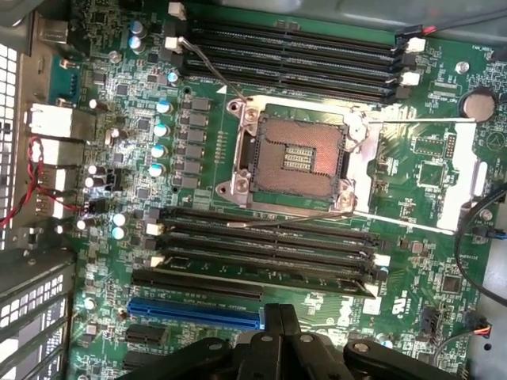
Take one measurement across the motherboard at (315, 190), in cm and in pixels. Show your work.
Actual size ≈ 28.4 cm
Edge pixels: (78, 190), (491, 190)
Apparent size = 491 - 78 = 413 px
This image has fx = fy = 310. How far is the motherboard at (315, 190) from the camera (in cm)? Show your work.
Distance = focal length * actual size / apparent size = 310 * 28.4 / 413 = 21.3 cm
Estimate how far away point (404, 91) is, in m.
0.19
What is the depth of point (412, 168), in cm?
21.2
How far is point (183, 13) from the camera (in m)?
0.19
